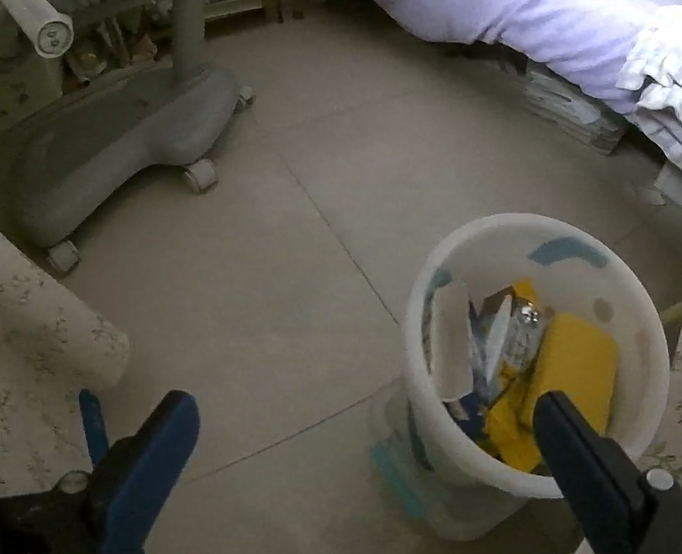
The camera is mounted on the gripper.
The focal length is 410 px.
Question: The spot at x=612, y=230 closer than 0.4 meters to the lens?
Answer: no

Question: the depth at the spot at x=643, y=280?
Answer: 60.3 centimeters

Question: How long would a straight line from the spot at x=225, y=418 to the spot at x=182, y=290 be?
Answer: 22.7 centimeters

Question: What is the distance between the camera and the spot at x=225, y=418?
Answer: 49.9 centimeters

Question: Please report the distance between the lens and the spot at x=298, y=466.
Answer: 46.0 centimeters

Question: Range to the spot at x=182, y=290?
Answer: 61.8 centimeters

